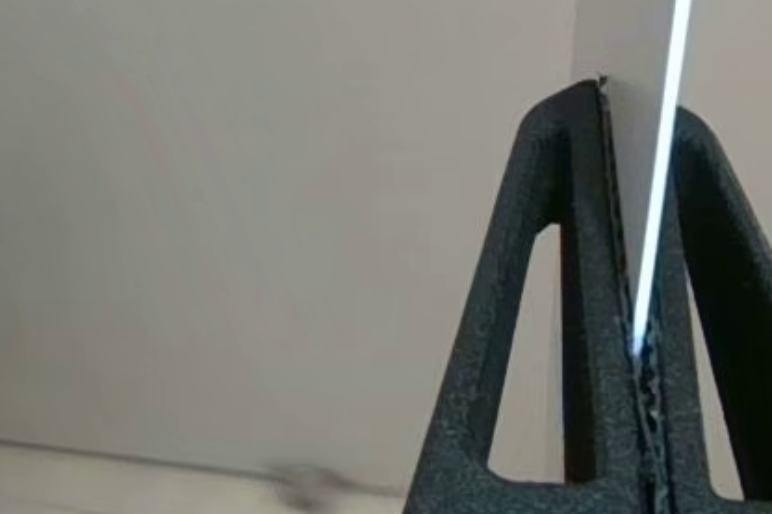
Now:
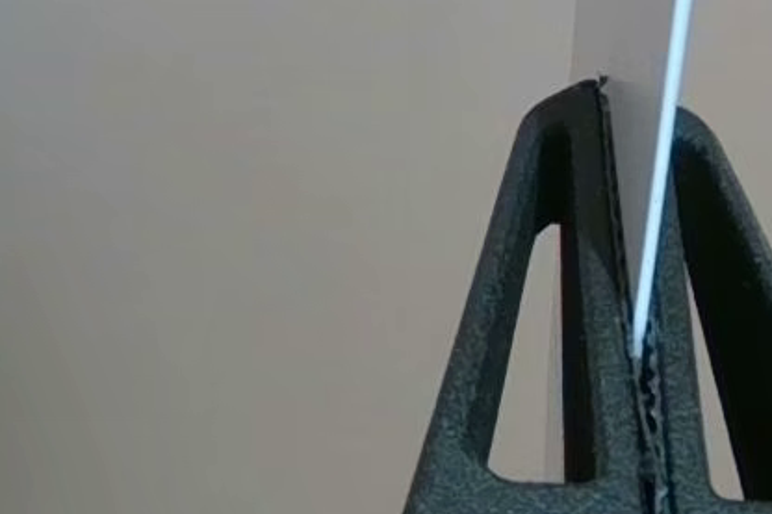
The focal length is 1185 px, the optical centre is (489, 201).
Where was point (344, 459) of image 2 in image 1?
[400, 299]
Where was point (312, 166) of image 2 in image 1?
[373, 12]
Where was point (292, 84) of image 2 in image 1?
out of view
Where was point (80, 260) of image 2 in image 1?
[136, 97]
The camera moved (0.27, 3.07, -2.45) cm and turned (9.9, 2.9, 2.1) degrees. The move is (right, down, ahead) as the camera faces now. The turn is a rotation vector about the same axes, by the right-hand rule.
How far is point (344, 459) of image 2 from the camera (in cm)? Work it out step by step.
Match in image 1: (400, 299)
Lens distortion: small
Without the rotation = (400, 299) rotated by (-9.9, -2.9, -2.1) degrees = (343, 516)
Shift in y = 516 - 459 = 57 px
Pixels from centre = 516 - 201 = 315 px
Depth = (focal length * move down - pixels from centre * move ahead) / shift = (1185 * 3.07 - 315 * (-2.45)) / 57 = (3637.95 - (-771.75)) / 57 = 4409.7 / 57 = 77.4 cm
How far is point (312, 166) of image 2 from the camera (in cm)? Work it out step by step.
Match in image 1: (373, 12)
Lens distortion: small
Without the rotation = (373, 12) rotated by (-9.9, -2.9, -2.1) degrees = (311, 223)
Shift in y = 223 - 166 = 57 px
Pixels from centre = 223 - 201 = 22 px
Depth = (focal length * move down - pixels from centre * move ahead) / shift = (1185 * 3.07 - 22 * (-2.45)) / 57 = (3637.95 - (-53.9)) / 57 = 3691.85 / 57 = 64.8 cm
